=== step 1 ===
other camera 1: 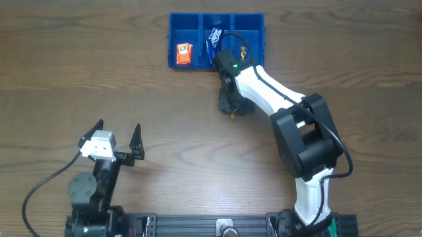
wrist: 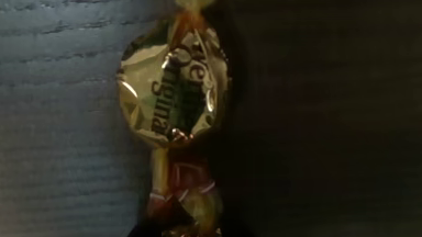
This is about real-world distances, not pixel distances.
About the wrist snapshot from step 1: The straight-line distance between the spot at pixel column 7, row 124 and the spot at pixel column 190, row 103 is 4.7 cm.
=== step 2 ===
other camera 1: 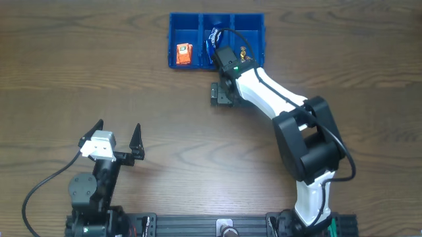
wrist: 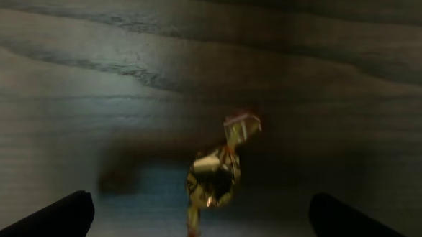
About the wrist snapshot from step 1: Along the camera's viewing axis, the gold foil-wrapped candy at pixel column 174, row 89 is 6.6 cm out.
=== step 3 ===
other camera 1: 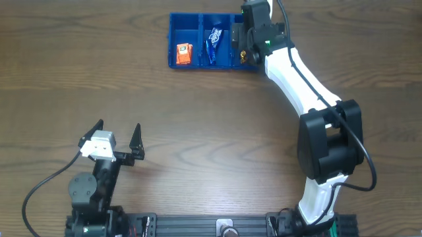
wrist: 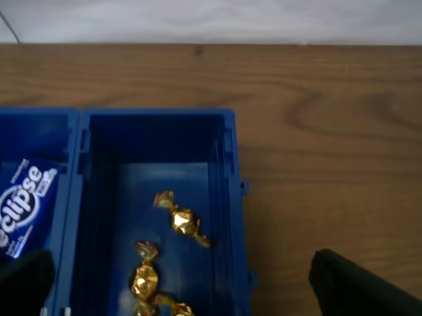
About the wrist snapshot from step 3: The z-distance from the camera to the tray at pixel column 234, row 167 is 17.4 cm.
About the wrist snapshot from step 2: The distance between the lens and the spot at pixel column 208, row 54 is 9.2 cm.
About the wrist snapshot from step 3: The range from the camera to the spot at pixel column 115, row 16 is 26.1 cm.
